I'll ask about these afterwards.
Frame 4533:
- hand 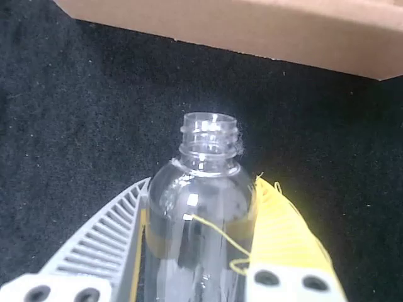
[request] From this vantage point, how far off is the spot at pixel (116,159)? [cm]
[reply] 15.4
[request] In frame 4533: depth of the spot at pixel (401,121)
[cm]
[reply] 15.4
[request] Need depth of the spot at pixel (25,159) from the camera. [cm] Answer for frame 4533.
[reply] 15.5
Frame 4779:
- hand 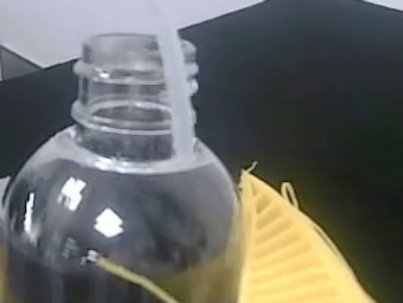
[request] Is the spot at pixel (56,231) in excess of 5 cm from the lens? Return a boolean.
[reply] True
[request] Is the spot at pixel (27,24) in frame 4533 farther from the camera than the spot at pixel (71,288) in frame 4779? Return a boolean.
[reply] True
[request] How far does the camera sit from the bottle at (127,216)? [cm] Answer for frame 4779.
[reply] 10.2
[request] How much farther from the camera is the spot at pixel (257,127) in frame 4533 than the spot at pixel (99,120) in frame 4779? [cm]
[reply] 4.8
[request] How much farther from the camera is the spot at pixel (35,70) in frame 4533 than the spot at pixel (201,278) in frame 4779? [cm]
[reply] 5.1
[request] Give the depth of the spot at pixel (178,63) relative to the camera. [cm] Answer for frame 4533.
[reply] 15.6
